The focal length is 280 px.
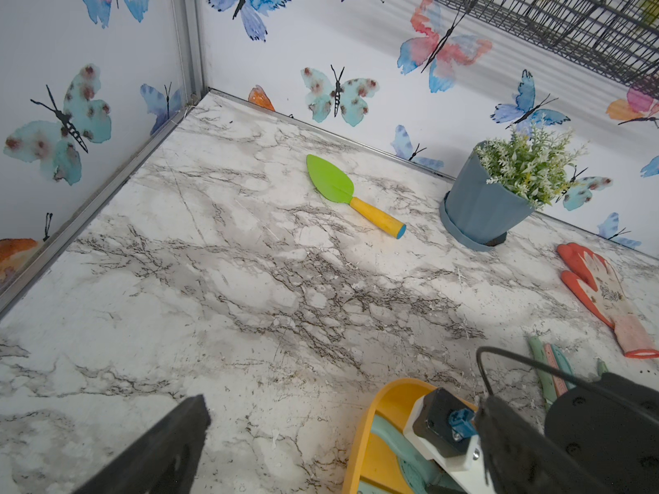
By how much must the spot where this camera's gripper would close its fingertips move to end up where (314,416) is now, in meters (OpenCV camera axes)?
(-0.019, 0.114, 0.193)

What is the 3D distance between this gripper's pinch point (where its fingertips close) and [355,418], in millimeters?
237

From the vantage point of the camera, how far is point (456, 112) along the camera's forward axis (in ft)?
1.814

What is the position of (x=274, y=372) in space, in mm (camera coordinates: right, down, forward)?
(-59, 128, 303)

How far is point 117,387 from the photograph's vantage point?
10.40 inches

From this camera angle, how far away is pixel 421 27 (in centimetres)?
46.8

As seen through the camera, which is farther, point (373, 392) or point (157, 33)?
point (157, 33)

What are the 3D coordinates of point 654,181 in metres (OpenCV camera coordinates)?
(0.702, -0.134, 0.579)

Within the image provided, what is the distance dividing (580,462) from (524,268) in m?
0.455

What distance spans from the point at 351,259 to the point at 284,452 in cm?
23.4

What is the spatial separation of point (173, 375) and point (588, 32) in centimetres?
67.3

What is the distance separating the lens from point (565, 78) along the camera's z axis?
48.4 cm

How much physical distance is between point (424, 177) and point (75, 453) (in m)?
0.615

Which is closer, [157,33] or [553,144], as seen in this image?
[553,144]

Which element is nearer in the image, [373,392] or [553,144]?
[373,392]

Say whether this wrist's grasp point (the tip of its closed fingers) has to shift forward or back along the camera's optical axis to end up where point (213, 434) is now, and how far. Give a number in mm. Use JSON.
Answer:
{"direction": "forward", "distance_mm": 166}

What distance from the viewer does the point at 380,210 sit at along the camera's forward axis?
45.1cm

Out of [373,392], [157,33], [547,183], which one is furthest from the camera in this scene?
[157,33]

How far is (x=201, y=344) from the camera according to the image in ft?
0.988

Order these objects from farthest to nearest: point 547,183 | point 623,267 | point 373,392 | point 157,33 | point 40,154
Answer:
1. point 623,267
2. point 157,33
3. point 547,183
4. point 40,154
5. point 373,392

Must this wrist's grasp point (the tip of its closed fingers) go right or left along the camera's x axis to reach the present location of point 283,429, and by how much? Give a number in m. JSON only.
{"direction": "left", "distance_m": 0.048}

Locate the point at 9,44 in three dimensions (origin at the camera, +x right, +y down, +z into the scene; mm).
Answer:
(-312, -185, 283)

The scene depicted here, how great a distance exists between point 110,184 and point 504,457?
0.542m

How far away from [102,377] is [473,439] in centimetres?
32.3

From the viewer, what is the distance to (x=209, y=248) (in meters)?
0.365

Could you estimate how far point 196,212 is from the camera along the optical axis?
39.1 centimetres

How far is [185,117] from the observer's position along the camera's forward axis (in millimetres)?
493
